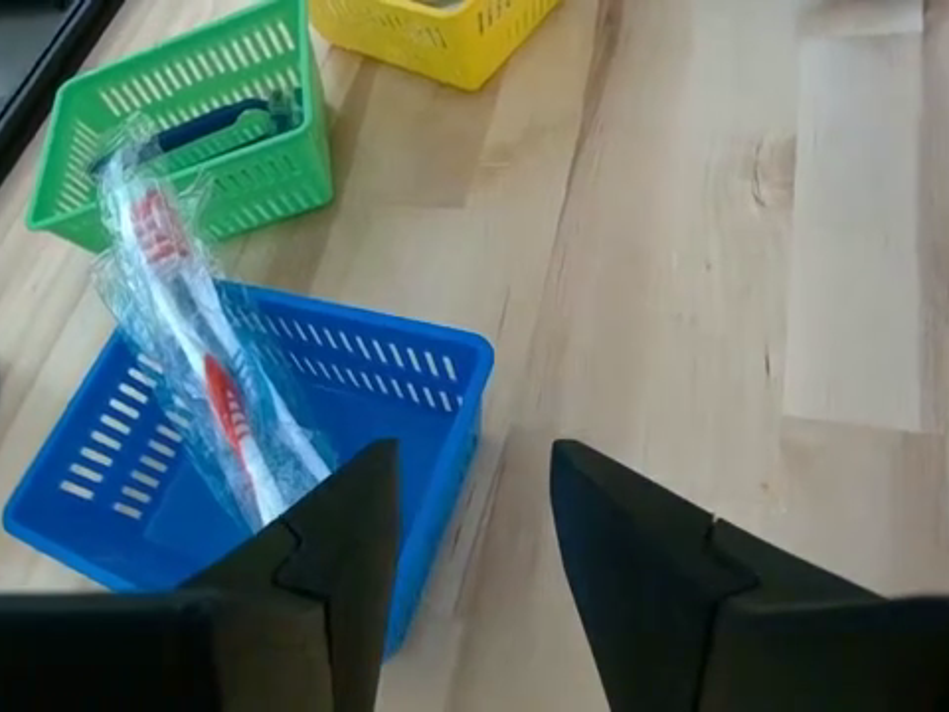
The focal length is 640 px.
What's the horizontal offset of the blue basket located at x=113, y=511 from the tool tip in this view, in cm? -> 13.5 cm left
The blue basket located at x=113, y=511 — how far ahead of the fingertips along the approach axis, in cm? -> about 12.4 cm
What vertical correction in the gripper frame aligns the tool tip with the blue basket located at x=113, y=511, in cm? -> 8.9 cm down
